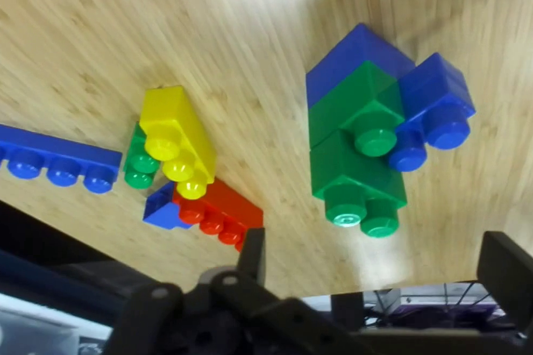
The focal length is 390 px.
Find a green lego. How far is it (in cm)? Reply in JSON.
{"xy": [359, 108], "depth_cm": 25.4}
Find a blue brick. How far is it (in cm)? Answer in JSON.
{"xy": [34, 151], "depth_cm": 37.4}
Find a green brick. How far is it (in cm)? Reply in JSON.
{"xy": [141, 165], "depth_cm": 36.6}
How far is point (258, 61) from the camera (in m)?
0.31
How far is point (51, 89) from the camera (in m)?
0.33
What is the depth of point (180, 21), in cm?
28.0
